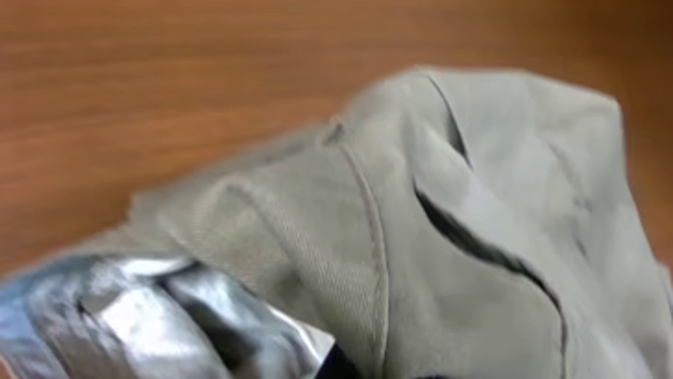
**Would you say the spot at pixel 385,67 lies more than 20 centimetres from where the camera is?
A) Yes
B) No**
A

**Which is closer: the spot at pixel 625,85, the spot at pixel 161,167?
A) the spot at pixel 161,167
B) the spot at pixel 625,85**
A

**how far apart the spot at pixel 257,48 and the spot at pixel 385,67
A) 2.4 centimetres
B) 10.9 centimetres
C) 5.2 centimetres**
B

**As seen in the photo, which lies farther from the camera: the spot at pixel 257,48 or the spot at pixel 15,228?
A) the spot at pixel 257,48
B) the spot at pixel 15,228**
A

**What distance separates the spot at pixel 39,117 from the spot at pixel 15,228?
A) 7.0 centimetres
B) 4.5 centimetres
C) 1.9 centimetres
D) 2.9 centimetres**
A

